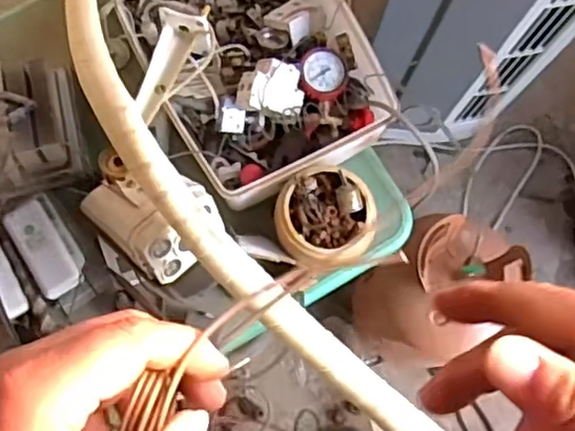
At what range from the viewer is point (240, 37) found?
0.91 m

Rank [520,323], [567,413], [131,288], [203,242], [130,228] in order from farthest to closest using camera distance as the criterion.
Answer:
[131,288] > [130,228] > [203,242] > [520,323] > [567,413]

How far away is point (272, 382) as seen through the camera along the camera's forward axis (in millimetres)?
1338

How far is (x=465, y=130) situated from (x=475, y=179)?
176 millimetres

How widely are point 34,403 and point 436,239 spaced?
2.834 feet

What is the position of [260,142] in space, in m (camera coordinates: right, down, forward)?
(-0.039, -0.096, 0.873)

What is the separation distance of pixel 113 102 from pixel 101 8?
19.9 centimetres

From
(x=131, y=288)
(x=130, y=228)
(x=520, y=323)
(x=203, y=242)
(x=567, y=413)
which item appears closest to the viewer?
(x=567, y=413)

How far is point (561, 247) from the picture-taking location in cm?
145.6

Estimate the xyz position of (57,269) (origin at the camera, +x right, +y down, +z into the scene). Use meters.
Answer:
(-0.299, 0.070, 0.835)

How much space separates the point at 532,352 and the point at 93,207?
63.0 centimetres

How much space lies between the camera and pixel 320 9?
2.962 ft

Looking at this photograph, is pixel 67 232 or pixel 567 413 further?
pixel 67 232

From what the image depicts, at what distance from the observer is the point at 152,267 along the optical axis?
0.73 m

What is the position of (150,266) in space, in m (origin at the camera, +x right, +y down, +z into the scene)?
(-0.155, 0.057, 0.732)

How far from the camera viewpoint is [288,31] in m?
0.91

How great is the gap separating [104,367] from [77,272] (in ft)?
2.08

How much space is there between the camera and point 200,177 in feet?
2.63

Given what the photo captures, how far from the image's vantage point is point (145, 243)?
0.71 metres

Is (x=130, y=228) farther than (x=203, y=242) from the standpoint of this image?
Yes

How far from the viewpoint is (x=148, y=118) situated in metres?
0.81

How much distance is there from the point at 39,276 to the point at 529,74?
0.87 m

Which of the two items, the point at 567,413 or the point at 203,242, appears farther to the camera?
the point at 203,242
